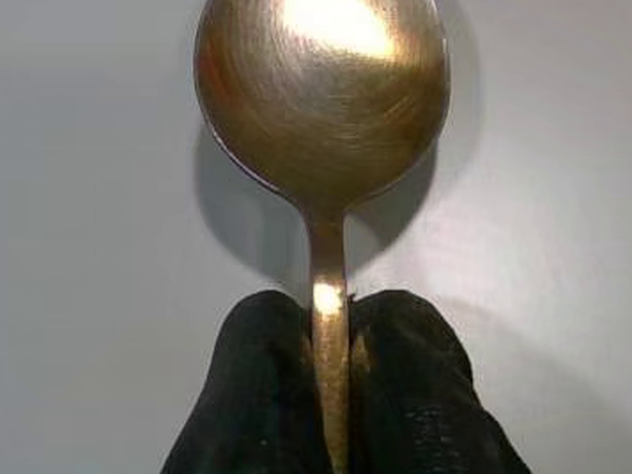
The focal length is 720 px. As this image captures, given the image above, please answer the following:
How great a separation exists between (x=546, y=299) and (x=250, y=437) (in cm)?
6.7

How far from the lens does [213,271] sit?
12.6cm

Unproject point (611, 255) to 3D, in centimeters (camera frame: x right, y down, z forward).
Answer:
(4.6, 0.3, 11.6)

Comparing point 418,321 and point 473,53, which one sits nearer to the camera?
point 418,321

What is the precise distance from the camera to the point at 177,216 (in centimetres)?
12.9

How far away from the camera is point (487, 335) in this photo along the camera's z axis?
115 millimetres

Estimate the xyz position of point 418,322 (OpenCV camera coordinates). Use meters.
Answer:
(0.012, 0.010, 0.087)

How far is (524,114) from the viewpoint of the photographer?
0.125 metres

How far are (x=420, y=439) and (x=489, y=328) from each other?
52mm

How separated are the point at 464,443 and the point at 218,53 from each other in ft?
0.226

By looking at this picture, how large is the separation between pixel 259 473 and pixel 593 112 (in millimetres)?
90

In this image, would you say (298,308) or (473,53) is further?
(473,53)

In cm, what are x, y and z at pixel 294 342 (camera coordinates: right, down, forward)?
(-0.2, 1.2, 7.9)

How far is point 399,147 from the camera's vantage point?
0.365ft

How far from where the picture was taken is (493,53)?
0.129 meters

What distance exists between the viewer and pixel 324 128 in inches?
4.35

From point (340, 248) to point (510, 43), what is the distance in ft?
0.174

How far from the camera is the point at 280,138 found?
11.0 centimetres

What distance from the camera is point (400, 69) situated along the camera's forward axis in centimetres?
11.0

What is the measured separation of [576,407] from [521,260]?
0.024 metres
